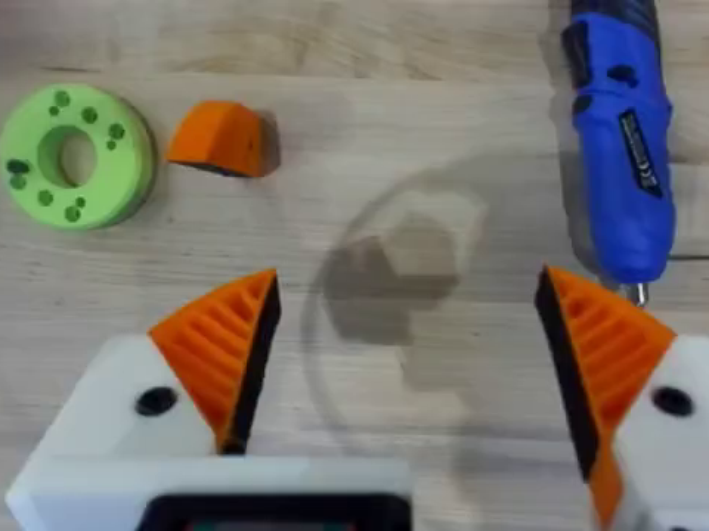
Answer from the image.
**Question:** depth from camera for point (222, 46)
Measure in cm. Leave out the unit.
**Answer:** 34.7

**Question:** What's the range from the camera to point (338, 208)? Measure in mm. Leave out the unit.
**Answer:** 347

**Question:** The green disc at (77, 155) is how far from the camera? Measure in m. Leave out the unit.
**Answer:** 0.362

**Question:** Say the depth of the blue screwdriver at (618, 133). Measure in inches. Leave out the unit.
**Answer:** 11.2

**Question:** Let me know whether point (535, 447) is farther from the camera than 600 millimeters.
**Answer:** no

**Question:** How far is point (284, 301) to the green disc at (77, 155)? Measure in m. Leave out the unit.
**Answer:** 0.162

